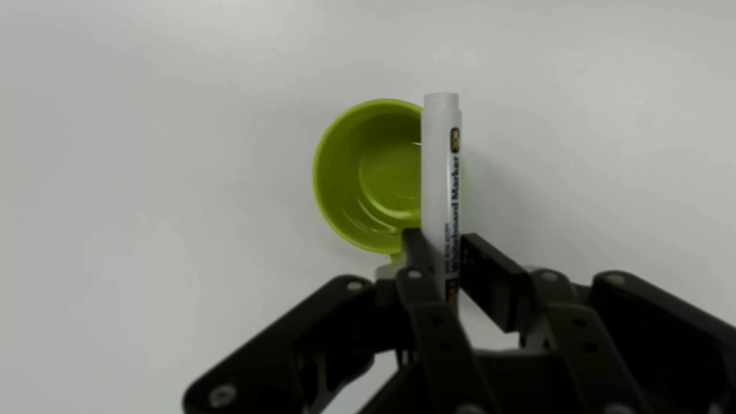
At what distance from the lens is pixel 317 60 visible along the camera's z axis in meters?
0.330

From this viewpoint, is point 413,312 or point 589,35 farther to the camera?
point 589,35

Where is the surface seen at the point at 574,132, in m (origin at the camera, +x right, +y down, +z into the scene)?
(0.141, -0.053, 0.293)

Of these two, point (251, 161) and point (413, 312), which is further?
point (251, 161)

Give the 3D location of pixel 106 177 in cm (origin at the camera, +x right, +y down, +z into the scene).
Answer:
(-24.7, -2.9, 39.4)

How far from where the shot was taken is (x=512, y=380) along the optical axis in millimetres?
88

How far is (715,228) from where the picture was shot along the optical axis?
281mm

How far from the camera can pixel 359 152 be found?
308 millimetres

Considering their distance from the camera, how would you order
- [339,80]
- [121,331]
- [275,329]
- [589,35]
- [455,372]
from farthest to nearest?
1. [121,331]
2. [339,80]
3. [589,35]
4. [275,329]
5. [455,372]

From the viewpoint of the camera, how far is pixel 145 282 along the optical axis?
1.309 feet

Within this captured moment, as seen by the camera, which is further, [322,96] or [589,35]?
[322,96]

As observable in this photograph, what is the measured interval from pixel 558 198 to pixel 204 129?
0.948ft

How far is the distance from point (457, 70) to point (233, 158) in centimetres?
19.6

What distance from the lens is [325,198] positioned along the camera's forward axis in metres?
0.263

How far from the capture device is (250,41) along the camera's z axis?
1.120 ft

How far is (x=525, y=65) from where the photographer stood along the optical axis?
0.969 feet

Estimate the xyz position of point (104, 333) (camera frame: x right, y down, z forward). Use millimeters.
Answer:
(-264, 124, 419)

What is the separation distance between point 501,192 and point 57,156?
40.9 cm

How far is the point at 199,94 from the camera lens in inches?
14.13

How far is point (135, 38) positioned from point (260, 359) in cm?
37.7

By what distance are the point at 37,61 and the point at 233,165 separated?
0.224 metres

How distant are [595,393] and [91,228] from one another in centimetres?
45.3

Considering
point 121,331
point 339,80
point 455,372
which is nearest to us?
point 455,372
